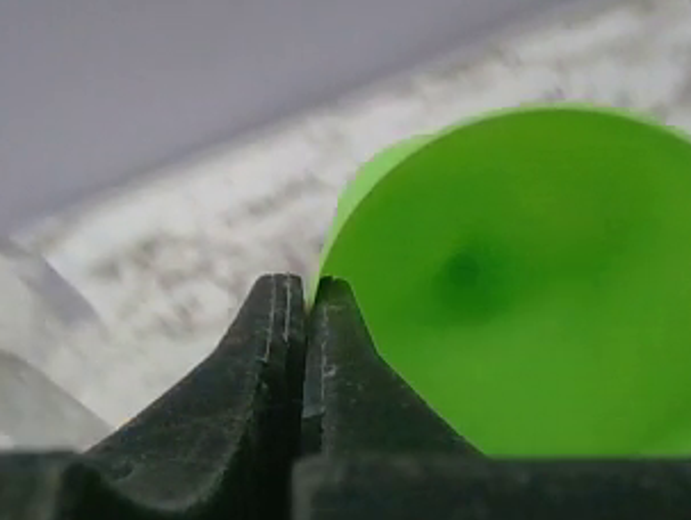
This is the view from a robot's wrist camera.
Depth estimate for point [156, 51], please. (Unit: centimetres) about 74.9 centimetres
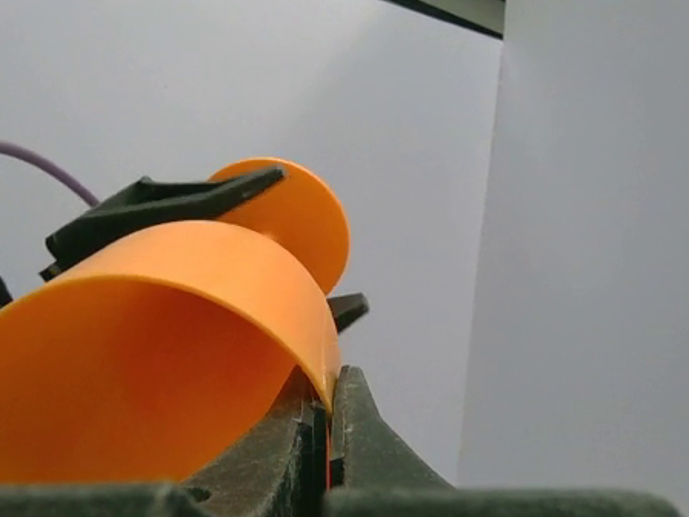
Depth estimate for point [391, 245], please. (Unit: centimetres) about 84.2 centimetres
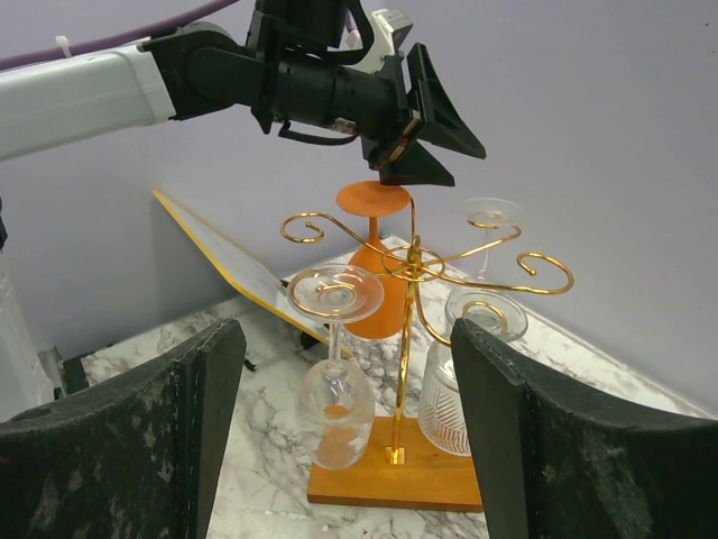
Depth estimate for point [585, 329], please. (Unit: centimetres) about 77.5 centimetres
